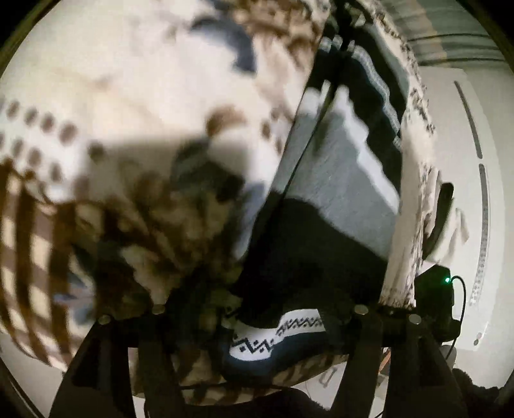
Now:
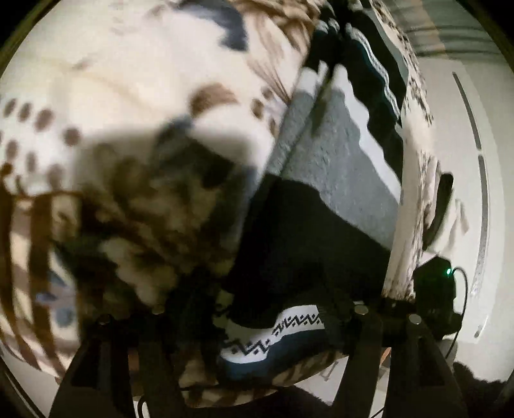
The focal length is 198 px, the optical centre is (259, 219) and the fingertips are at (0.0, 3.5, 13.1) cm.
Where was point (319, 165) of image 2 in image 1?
[319, 183]
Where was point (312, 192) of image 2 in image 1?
[312, 208]
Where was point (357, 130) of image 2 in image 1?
[356, 147]
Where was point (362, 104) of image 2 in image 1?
[362, 122]
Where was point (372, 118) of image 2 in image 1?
[372, 135]
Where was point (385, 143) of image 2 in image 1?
[384, 158]
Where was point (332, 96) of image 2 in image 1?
[333, 117]
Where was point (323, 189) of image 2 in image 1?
[322, 205]
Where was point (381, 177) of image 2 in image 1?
[379, 191]
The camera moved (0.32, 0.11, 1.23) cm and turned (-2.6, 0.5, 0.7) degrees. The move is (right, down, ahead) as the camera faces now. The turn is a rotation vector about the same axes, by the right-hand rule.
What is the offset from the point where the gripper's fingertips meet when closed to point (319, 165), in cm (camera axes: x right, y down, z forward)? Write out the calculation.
Match in image 1: (319, 183)
Lens distortion: small
With the camera's turn undone = (319, 183) rotated by (2.6, -0.5, -0.7) degrees = (317, 173)
Shift in y = 173 - 165 = 8 px, too small to triangulate
Estimated depth ≈ 12.4 cm
Right of the camera ≈ 4.0 cm
Down from the camera ≈ -3.6 cm
Offset = (right, down, depth) - fingertips = (4.0, -3.6, 12.4) - (0.0, 3.5, 13.1) = (4.0, -7.1, -0.7) cm
If I closed now, would that point be between the fingertips? no
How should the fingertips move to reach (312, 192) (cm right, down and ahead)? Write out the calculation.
Match in image 1: (312, 208)
Lens distortion: small
With the camera's turn undone = (312, 208) rotated by (2.6, -0.5, -0.7) degrees = (310, 198)
Shift in y = 198 - 192 = 6 px, too small to triangulate
Estimated depth ≈ 12.5 cm
Right of the camera = (x - centre x) * depth / focal length = (312 - 259) * 12.5 / 198 = 3.3 cm
Down from the camera = (y - centre y) * depth / focal length = (192 - 219) * 12.5 / 198 = -1.7 cm
Offset = (right, down, depth) - fingertips = (3.3, -1.7, 12.5) - (0.0, 3.5, 13.1) = (3.3, -5.2, -0.6) cm
If I closed now, would that point be between the fingertips? no
